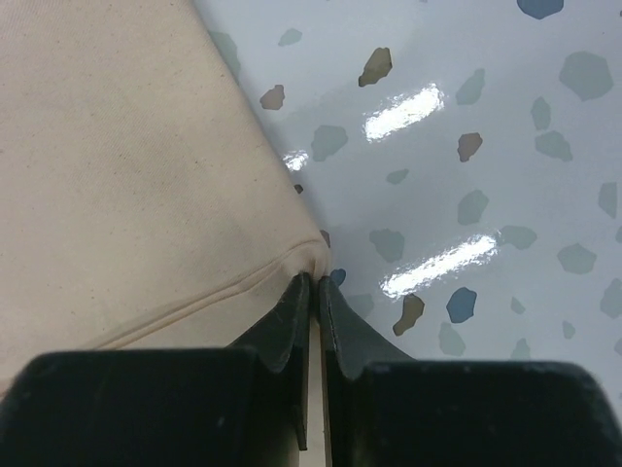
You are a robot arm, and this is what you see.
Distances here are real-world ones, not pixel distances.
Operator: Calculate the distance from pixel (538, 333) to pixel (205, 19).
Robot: About 17.9 centimetres
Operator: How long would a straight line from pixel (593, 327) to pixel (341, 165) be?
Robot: About 12.6 centimetres
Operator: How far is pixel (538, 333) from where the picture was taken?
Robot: About 16.0 centimetres
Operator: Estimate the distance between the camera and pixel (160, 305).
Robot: About 15.3 centimetres
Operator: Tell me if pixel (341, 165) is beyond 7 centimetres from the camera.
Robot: Yes
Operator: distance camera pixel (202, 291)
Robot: About 15.2 centimetres
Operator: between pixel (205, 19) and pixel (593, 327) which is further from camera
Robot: Pixel (593, 327)
